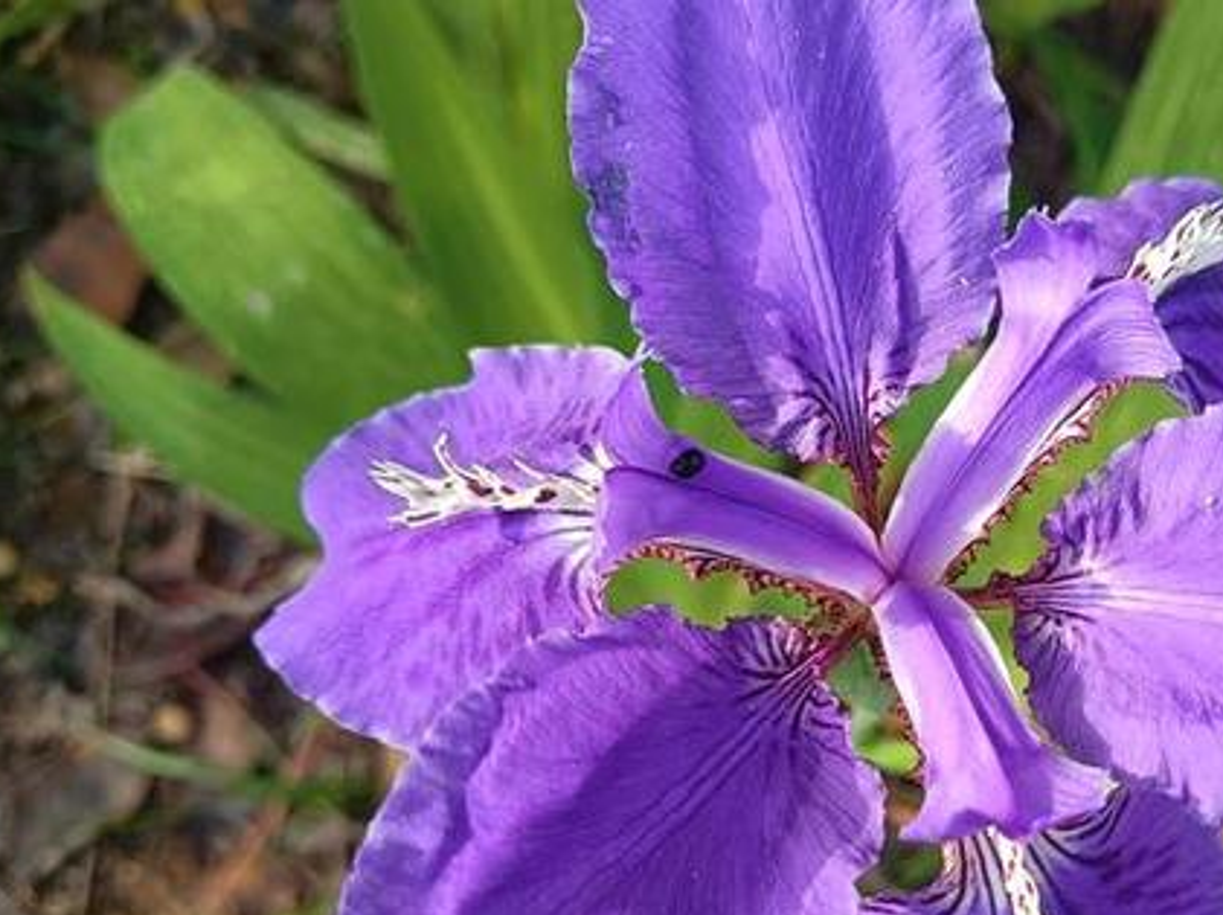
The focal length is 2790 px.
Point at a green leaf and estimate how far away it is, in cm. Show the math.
Pixel: (271, 254)
Opposite edges: (126, 108), (408, 393)
Apparent span = √((408 − 126)² + (393 − 108)²) = 401 px
Real span ≈ 3.7 cm
Depth = focal length × real span / apparent span = 2790 × 3.7 / 401 = 25.7 cm
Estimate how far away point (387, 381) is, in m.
0.26
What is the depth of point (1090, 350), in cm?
20.3
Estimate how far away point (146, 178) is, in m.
0.26
